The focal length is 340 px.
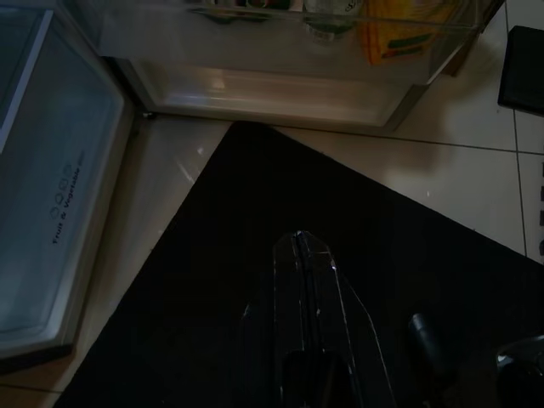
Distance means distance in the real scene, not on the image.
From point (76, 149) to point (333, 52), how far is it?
1.439 feet

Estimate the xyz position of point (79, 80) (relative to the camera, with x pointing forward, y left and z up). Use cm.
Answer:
(53.7, 30.8, 19.9)

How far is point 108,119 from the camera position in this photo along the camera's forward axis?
0.626m

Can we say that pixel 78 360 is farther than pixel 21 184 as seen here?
Yes

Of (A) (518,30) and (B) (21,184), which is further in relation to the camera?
(A) (518,30)

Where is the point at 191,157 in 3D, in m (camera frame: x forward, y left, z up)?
(0.701, 0.166, 0.097)

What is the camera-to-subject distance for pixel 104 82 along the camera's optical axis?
59.4 centimetres

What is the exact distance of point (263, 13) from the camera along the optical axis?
375 mm

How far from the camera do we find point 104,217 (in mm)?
631

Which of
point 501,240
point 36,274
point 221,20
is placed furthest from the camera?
point 501,240

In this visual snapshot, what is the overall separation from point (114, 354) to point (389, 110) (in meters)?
0.655

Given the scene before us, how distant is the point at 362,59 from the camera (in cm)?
38.1

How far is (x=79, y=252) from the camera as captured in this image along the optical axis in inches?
22.56

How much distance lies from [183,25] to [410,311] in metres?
0.586

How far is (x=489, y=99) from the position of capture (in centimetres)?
73.5

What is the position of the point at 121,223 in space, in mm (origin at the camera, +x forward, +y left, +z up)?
(659, 293, -37)

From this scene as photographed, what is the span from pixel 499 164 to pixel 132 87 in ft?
2.424

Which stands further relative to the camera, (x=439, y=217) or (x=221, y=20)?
(x=439, y=217)

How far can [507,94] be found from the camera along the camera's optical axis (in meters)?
0.725

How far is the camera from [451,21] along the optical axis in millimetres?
335

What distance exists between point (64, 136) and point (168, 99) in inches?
7.79

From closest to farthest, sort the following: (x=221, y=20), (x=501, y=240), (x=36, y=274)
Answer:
1. (x=221, y=20)
2. (x=36, y=274)
3. (x=501, y=240)

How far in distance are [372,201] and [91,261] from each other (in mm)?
539
